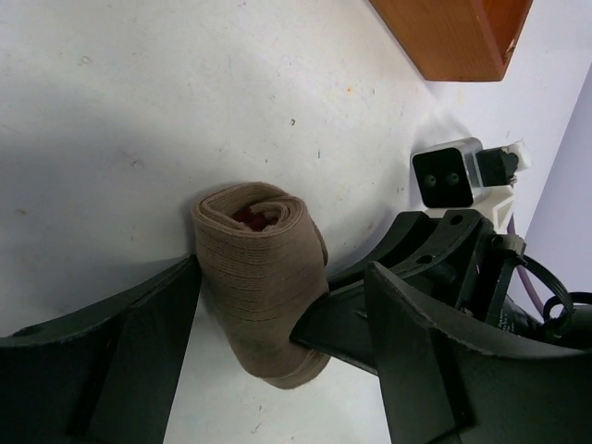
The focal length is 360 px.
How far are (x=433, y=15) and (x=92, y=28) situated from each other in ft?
0.497

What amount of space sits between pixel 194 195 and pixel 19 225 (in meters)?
0.058

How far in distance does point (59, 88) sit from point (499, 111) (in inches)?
14.89

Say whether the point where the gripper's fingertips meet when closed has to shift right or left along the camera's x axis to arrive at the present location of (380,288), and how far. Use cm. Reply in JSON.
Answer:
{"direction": "right", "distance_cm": 3.5}

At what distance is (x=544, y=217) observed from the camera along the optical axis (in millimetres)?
628

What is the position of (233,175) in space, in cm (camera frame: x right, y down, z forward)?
(-2.6, -2.1, 15.5)

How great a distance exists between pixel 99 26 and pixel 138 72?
0.016 metres

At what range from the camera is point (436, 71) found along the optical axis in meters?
0.225

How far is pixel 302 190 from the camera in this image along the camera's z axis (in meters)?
0.188

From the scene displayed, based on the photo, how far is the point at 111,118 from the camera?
115mm

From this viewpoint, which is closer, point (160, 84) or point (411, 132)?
point (160, 84)

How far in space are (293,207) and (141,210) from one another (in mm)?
59

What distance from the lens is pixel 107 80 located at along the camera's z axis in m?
0.111

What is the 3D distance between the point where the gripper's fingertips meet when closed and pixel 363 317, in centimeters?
5.3

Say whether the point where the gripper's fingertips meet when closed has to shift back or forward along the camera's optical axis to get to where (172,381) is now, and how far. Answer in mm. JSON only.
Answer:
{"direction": "back", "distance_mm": 31}

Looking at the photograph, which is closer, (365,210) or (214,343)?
(214,343)

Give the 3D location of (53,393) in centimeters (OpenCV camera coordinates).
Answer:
(-4.1, 2.8, 6.0)

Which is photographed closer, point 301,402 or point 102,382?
point 102,382

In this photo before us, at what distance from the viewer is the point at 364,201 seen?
23.2 centimetres

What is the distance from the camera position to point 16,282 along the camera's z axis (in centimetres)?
10.9

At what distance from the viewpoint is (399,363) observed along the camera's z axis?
10.0 centimetres

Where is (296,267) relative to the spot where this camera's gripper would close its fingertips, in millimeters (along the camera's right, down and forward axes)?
(7, 0, 1)

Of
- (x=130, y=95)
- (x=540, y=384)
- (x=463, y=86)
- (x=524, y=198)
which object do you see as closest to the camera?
(x=540, y=384)

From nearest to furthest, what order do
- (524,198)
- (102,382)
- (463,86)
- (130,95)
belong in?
(102,382)
(130,95)
(463,86)
(524,198)

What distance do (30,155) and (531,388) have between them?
129 mm

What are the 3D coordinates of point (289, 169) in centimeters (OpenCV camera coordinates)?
(-0.2, -2.7, 17.8)

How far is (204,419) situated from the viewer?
0.185 metres
